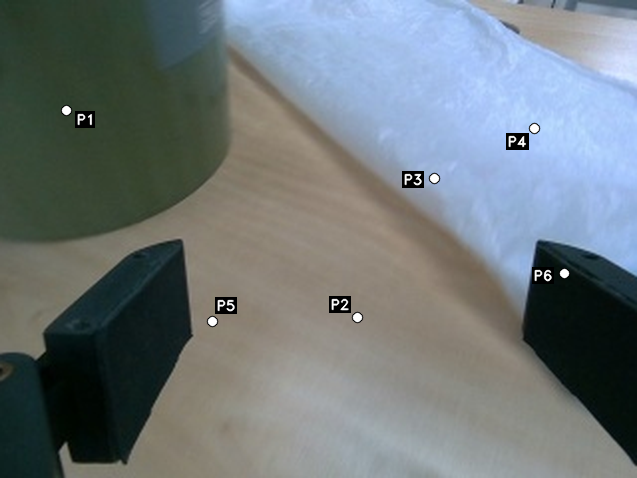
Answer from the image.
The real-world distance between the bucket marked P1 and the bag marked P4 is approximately 262mm.
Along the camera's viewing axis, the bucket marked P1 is 172mm out.
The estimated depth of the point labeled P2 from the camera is 178mm.
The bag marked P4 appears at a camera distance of 276mm.
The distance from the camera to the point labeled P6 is 84mm.
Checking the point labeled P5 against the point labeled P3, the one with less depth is the point labeled P5.
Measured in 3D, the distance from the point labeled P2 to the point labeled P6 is 103mm.
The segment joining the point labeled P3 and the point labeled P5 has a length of 136mm.
